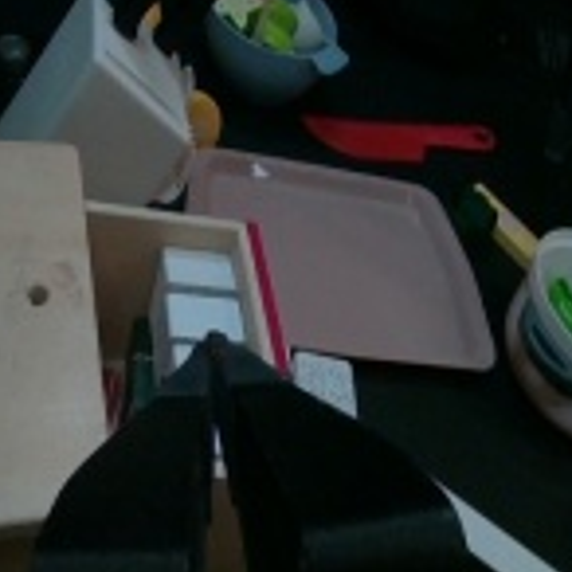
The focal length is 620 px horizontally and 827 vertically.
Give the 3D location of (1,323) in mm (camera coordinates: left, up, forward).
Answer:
(112, -11, 231)

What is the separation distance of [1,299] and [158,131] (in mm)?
151

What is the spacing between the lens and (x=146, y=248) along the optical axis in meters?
0.321

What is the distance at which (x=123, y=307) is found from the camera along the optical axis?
13.32 inches

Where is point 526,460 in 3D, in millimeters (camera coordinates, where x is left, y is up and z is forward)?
(-160, -88, 437)

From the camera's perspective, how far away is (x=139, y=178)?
1.234 feet

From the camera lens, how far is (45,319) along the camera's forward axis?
0.238 meters

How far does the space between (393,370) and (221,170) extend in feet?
0.589

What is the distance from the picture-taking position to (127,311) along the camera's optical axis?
340mm

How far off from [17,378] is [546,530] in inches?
13.23

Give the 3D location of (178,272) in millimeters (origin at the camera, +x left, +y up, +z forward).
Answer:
(56, 5, 313)

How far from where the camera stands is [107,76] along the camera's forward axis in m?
0.337

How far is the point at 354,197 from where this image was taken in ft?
1.778

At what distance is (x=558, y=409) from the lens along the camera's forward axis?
17.62 inches

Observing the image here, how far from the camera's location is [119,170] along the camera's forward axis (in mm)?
371
